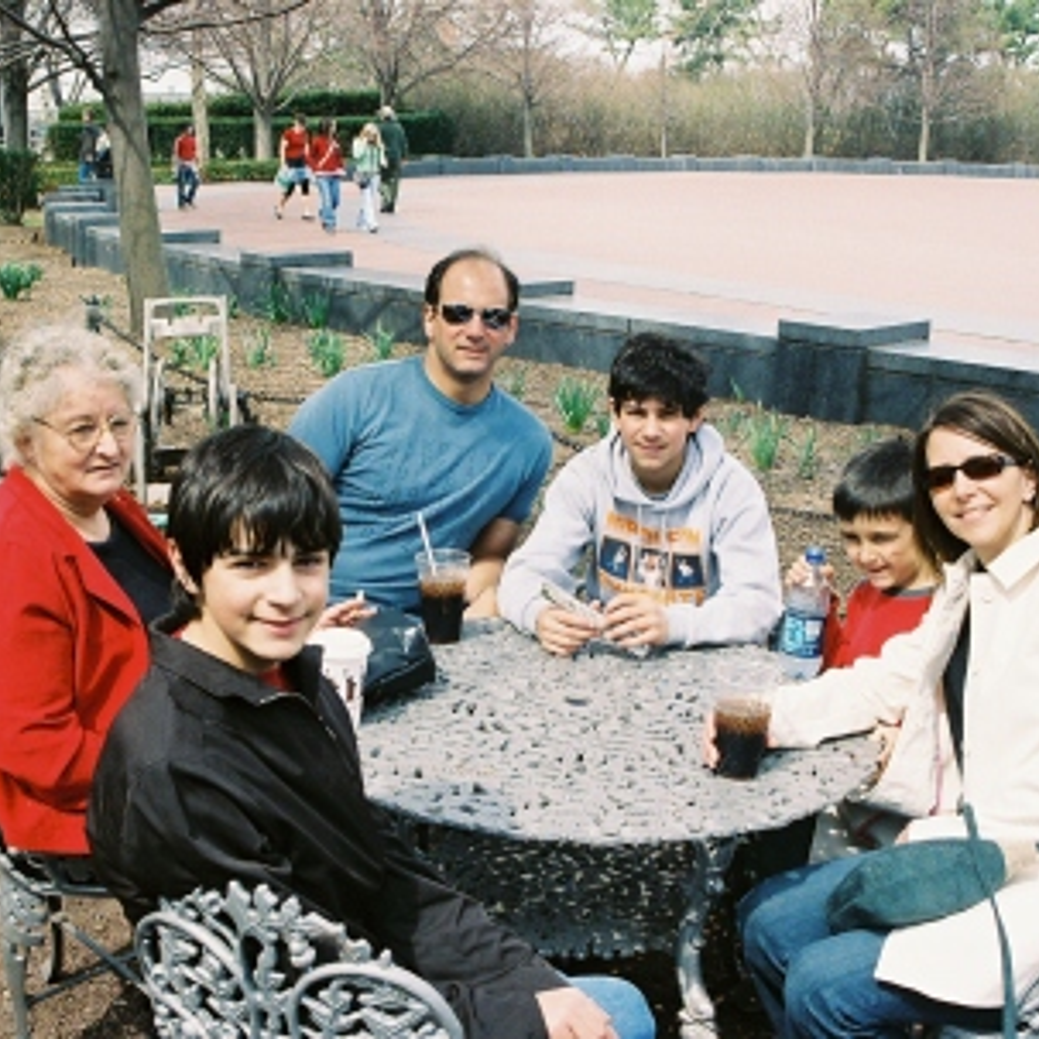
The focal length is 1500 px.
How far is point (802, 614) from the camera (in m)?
3.018
